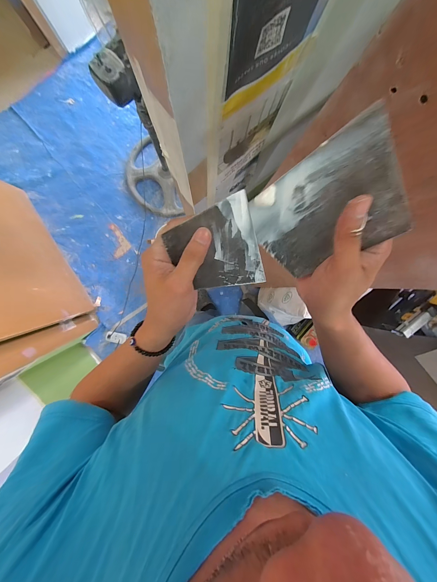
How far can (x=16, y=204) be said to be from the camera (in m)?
1.243

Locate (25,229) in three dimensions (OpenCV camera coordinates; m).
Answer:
(-1.011, -0.324, 1.258)

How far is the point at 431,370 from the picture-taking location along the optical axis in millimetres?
678

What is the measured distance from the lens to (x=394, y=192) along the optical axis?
190 mm

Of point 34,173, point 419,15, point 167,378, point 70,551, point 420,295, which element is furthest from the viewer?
point 34,173

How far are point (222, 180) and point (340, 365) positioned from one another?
0.454 meters

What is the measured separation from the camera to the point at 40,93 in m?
1.352

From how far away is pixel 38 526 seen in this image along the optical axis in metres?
0.182

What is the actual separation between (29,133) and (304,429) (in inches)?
75.40

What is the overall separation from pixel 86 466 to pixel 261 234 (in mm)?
285

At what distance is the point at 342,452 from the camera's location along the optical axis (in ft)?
0.712

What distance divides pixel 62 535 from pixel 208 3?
1.314ft

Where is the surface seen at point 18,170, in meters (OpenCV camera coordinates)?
(-1.125, -0.680, 1.353)

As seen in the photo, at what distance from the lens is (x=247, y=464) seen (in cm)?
20.1

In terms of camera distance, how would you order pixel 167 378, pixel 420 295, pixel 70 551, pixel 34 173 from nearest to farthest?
pixel 70 551 < pixel 167 378 < pixel 420 295 < pixel 34 173

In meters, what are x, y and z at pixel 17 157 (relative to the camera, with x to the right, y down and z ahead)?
(-1.132, -0.755, 1.357)

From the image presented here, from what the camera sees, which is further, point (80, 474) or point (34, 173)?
point (34, 173)

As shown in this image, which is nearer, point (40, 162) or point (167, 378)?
point (167, 378)

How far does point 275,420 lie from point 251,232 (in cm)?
19.9

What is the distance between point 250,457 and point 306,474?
0.150 feet

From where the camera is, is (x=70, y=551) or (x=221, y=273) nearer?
(x=70, y=551)

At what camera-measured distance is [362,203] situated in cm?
19.3

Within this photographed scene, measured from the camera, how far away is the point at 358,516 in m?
0.177
